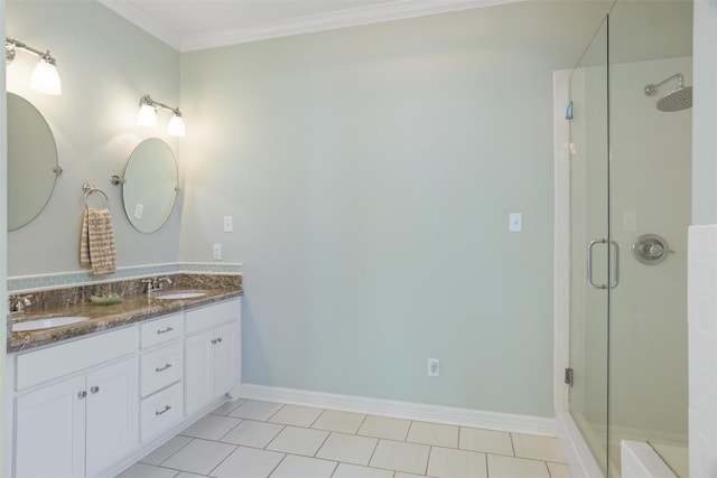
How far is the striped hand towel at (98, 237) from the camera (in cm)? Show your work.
Edge pixels: (98, 208), (98, 276)
True span ≈ 38.7 cm
Span in the image = 276 - 208 = 68 px
Focal length ≈ 390 px
Distance from the camera = focal length · true span / span in the image = 390 · 38.7 / 68 = 222.0 cm
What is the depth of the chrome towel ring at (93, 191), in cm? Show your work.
Edge pixels: (82, 198), (108, 198)
True span ≈ 15.1 cm
Span in the image = 108 - 82 = 26 px
Distance from the camera = focal length · true span / span in the image = 390 · 15.1 / 26 = 226.5 cm
